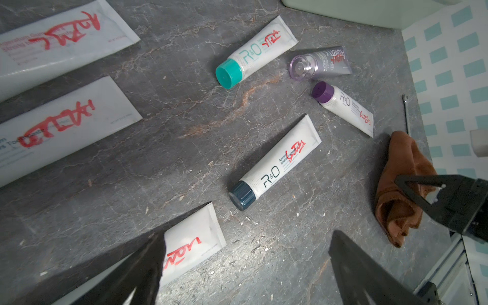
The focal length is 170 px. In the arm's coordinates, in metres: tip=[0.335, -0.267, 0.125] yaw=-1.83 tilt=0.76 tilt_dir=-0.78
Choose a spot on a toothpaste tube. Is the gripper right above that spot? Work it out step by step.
Toothpaste tube: at (274, 163)
Where the gripper would land: (204, 213)
Error right in the image ~ 0.079 m
Error up in the image ~ 0.052 m
Image right, in the arm's axes = (cos(yaw), sin(yaw)) = (cos(-1.83), sin(-1.83)) = (-0.256, -0.967)
Image up, in the arm's axes = (-sin(yaw), cos(yaw)) = (0.967, -0.256)
Move = error right * image right + error up * image up = 0.079 * (-0.256, -0.967) + 0.052 * (0.967, -0.256) = (0.030, -0.090) m
New position = tip + move = (0.335, -0.267) + (0.030, -0.090) = (0.365, -0.357) m
Distance to move = sqrt(0.030**2 + (-0.090)**2) = 0.095 m
Lined up (within 0.02 m)? 0.095 >= 0.02, so no
